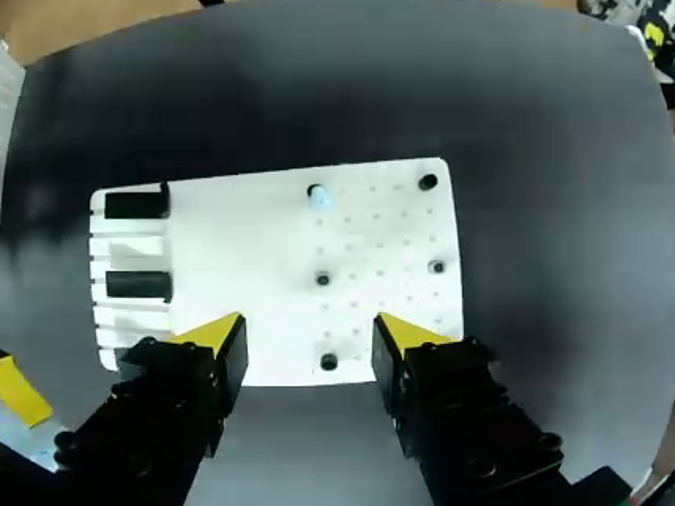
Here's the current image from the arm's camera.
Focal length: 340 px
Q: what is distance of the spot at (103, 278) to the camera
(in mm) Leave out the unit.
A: 231
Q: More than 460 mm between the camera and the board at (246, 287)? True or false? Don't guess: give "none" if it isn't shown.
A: False
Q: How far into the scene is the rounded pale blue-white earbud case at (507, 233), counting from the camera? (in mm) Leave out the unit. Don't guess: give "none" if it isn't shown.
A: none
